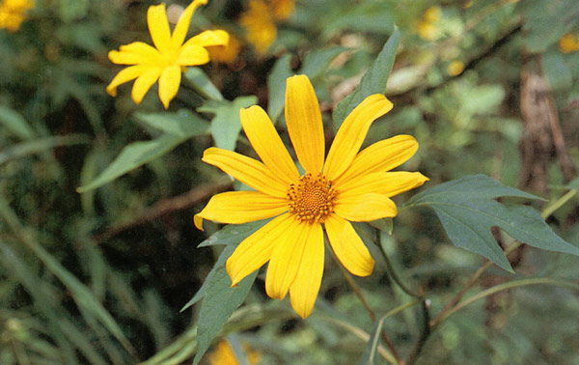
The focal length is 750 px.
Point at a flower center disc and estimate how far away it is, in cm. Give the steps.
Pixel: (312, 198)
Endpoints: (305, 220), (319, 173)
Span in the image = sqrt((319 - 305)^2 + (220 - 173)^2) = 49 px
Real span ≈ 2.0 cm
Depth = focal length * real span / span in the image = 750 * 2.0 / 49 = 30.6 cm
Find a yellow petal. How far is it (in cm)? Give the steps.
Pixel: (305, 123)
Endpoints: (296, 75), (314, 173)
Span in the image = sqrt((314 - 296)^2 + (173 - 75)^2) = 100 px
Real span ≈ 4.0 cm
Depth = focal length * real span / span in the image = 750 * 4.0 / 100 = 30.0 cm
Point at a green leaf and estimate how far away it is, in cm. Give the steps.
Pixel: (151, 147)
Endpoints: (78, 191), (198, 116)
Span in the image = sqrt((198 - 78)^2 + (191 - 116)^2) = 142 px
Real span ≈ 6.7 cm
Depth = focal length * real span / span in the image = 750 * 6.7 / 142 = 35.4 cm
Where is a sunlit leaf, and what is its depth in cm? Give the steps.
Pixel: (278, 86)
Endpoints: (273, 123), (285, 54)
Span in the image = sqrt((285 - 273)^2 + (123 - 54)^2) = 70 px
Real span ≈ 3.4 cm
Depth = focal length * real span / span in the image = 750 * 3.4 / 70 = 36.4 cm
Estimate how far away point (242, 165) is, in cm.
30.1
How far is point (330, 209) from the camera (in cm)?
30.7
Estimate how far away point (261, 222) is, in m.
0.303
